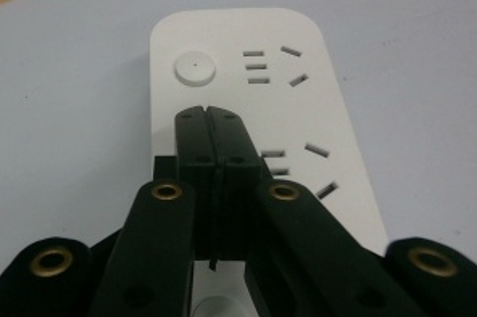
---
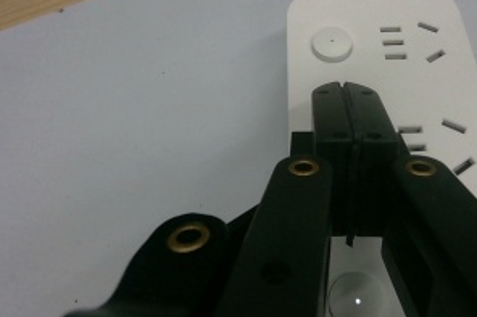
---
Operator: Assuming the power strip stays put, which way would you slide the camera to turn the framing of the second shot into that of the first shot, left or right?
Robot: Right.
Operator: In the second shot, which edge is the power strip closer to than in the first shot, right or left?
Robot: Right.
